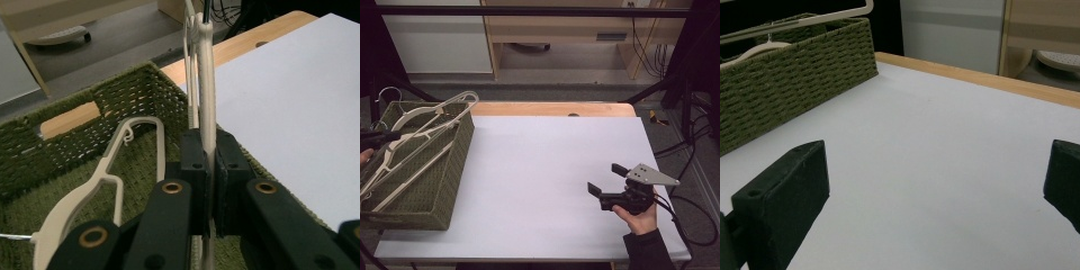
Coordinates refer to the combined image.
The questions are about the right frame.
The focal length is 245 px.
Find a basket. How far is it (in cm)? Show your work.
Position in the image: (777, 62)
Endpoints: (758, 56), (790, 118)
Size in the image = √((790 - 758)² + (118 - 56)²) = 70 px
Physical size ≈ 11.3 cm
Distance = focal length × physical size / size in the image = 245 × 11.3 / 70 = 39.5 cm
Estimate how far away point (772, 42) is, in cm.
59.1
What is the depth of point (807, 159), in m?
0.079
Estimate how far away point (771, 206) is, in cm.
6.1
